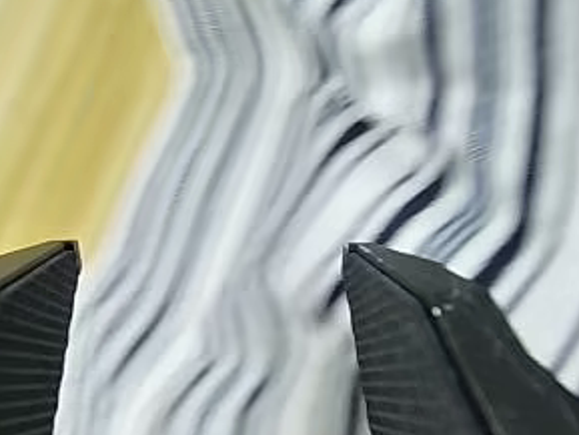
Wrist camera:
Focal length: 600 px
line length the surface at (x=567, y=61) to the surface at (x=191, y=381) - 3.9 inches
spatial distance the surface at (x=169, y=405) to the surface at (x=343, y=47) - 3.6 inches
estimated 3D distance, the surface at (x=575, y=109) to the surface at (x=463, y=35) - 1.1 inches
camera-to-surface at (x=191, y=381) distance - 5.3 inches
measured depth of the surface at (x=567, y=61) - 4.6 inches
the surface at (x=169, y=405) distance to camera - 5.3 inches
